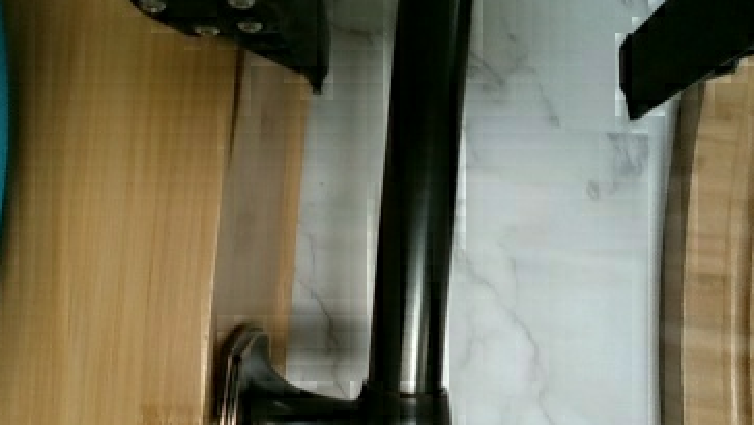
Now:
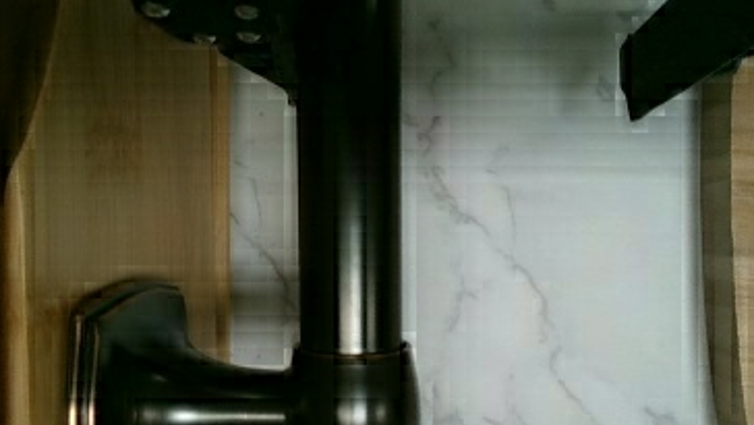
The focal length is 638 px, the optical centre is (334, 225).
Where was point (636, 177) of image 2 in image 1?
[613, 258]
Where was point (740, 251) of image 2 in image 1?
[689, 323]
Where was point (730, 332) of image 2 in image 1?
[676, 383]
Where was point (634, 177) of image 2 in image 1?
[611, 258]
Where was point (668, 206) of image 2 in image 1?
[635, 282]
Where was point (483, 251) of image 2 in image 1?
[492, 307]
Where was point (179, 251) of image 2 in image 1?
[271, 297]
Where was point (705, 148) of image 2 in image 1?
[665, 241]
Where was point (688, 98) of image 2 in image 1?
[655, 201]
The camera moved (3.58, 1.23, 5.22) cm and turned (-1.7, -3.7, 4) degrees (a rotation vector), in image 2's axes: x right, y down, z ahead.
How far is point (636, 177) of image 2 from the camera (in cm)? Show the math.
Match in image 1: (613, 258)
Lens distortion: small
Without the rotation = (613, 258) rotated by (1.7, 3.7, -4) degrees = (664, 218)
Disparity in y = 218 - 177 = 41 px
Pixels from centre = 218 - 225 = -7 px
Depth = (focal length × move down - pixels from centre × move ahead) / disparity = (638 × 1.23 - (-7) × 5.22) / 41 = (784.74 - (-36.54)) / 41 = 821.28 / 41 = 20.0 cm
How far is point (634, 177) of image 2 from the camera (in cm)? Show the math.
Match in image 1: (611, 258)
Lens distortion: small
Without the rotation = (611, 258) rotated by (1.7, 3.7, -4) degrees = (662, 218)
Disparity in y = 218 - 177 = 41 px
Pixels from centre = 218 - 225 = -7 px
Depth = (focal length × move down - pixels from centre × move ahead) / disparity = (638 × 1.23 - (-7) × 5.22) / 41 = (784.74 - (-36.54)) / 41 = 821.28 / 41 = 20.0 cm
